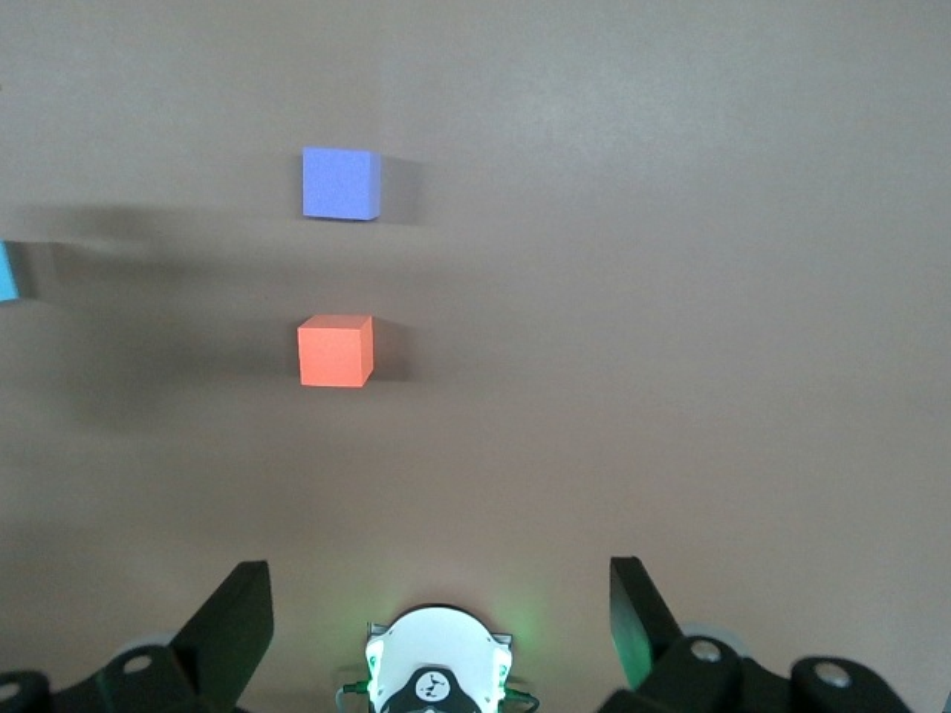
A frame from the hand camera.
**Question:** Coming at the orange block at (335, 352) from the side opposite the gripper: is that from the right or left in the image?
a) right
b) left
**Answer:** b) left

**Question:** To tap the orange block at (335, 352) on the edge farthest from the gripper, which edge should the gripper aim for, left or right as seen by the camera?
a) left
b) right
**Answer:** a) left

